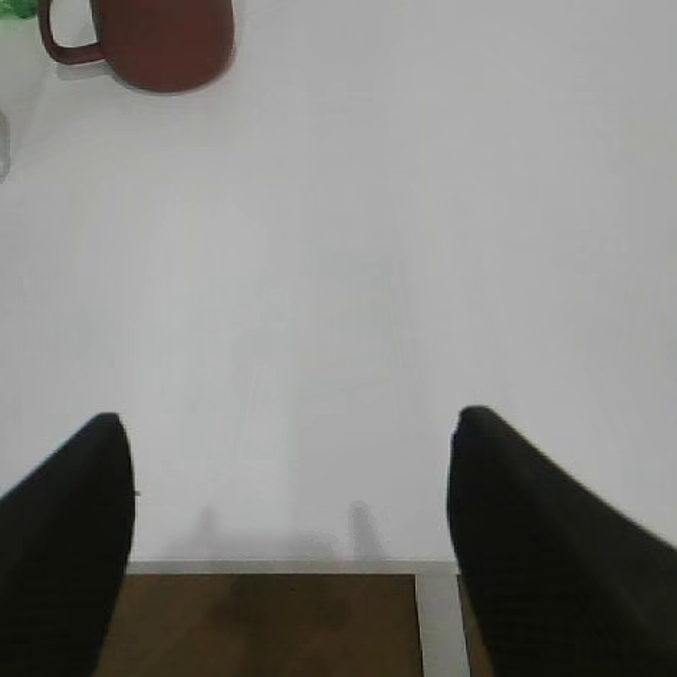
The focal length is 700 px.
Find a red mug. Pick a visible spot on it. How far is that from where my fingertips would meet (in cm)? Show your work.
Where the fingertips would meet: pixel (295, 466), depth ≈ 12.1 cm
Red mug: pixel (166, 46), depth ≈ 40.7 cm
Ahead = object depth - fingertip depth = 40.7 - 12.1 = 28.6 cm
Right of the fingertips ≈ -7.7 cm
Down from the fingertips ≈ -18.2 cm
Distance = sqrt(ahead^2 + right^2 + down^2) = sqrt(28.6^2 + (-7.7)^2 + (-18.2)^2) = 34.8 cm
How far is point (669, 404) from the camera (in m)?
0.305
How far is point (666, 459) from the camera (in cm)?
29.1
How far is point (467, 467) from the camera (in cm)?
10.9
